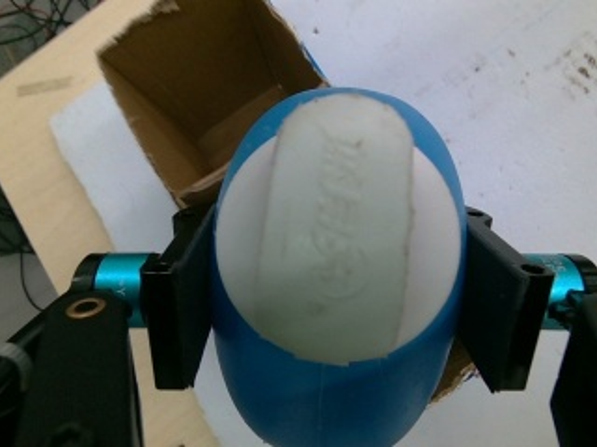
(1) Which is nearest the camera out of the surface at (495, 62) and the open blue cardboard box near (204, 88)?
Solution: Going with the open blue cardboard box near (204, 88).
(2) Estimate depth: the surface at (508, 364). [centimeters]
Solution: It's about 7.9 cm away.
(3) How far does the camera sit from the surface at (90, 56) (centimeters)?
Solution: Somewhere near 42.2 cm.
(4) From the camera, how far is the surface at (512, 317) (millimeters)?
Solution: Around 77 mm.
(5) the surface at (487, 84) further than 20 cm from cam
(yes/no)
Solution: yes
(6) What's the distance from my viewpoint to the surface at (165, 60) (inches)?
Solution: Somewhere near 10.2 in.
